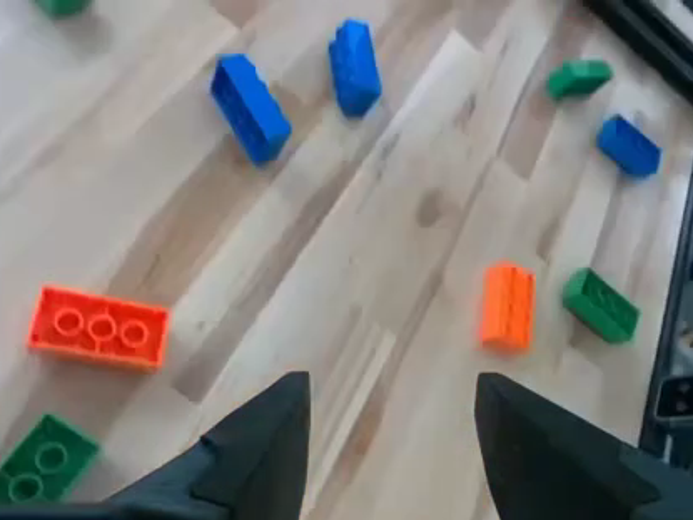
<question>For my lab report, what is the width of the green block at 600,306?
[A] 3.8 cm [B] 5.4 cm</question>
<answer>A</answer>
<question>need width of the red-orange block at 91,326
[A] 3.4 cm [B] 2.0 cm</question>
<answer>A</answer>
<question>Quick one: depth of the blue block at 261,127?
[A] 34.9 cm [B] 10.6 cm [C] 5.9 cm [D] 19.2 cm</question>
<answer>A</answer>
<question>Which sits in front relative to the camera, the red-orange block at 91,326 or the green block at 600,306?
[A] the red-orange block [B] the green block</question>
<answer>A</answer>
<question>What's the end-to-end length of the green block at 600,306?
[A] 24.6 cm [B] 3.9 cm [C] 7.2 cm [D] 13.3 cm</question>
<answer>C</answer>
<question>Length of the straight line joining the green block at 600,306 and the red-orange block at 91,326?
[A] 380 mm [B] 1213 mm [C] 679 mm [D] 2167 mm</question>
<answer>A</answer>
